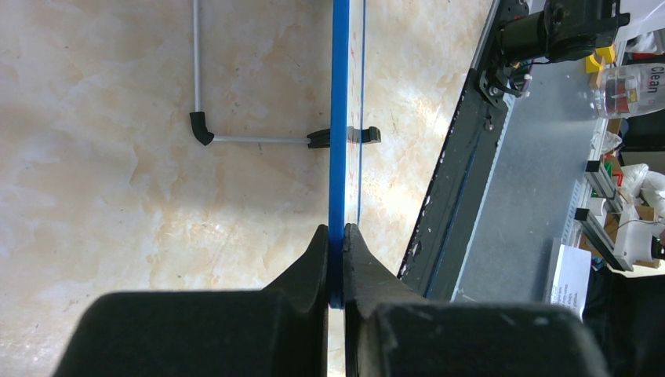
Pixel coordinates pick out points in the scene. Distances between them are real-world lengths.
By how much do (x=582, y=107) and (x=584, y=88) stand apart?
0.150 ft

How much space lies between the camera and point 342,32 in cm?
12.2

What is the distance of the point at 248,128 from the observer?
0.284 meters

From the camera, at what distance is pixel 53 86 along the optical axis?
0.675 feet

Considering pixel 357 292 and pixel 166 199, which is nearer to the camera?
pixel 357 292

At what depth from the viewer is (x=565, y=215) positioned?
2.433 ft

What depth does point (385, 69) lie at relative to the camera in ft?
1.247

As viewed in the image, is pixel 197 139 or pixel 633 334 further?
pixel 633 334

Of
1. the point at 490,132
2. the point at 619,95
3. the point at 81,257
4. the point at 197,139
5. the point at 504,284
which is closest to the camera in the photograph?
the point at 81,257

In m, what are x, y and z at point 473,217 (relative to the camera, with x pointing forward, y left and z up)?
(0.509, -0.203, -0.043)

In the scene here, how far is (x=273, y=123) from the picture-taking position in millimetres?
297

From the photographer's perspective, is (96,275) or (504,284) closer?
(96,275)

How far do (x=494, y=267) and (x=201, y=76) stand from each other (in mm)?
519

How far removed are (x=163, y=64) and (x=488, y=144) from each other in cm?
45.4

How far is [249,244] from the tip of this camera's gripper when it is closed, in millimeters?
166

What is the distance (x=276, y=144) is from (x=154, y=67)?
11.0 cm

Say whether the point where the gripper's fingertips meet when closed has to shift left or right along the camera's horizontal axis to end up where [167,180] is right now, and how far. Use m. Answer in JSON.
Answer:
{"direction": "left", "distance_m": 0.126}

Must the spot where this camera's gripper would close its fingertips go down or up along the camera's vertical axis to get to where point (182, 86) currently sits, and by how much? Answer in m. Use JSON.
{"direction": "up", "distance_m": 0.096}

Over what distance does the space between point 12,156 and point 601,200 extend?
1089mm

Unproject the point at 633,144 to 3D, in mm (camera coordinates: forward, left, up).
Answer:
(3724, -3284, 495)

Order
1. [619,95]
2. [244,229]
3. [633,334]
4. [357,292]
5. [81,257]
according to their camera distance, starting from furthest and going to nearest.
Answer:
[633,334]
[619,95]
[244,229]
[81,257]
[357,292]

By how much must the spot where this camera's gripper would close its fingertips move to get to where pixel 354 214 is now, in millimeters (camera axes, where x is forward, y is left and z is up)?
(218, -17, -8)

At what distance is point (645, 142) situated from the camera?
11.999 feet

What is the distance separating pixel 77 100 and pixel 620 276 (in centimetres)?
135.6

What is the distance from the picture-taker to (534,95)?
0.613m

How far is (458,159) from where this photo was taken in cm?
47.8

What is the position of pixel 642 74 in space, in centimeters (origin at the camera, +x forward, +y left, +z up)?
(75.1, -68.3, 25.6)
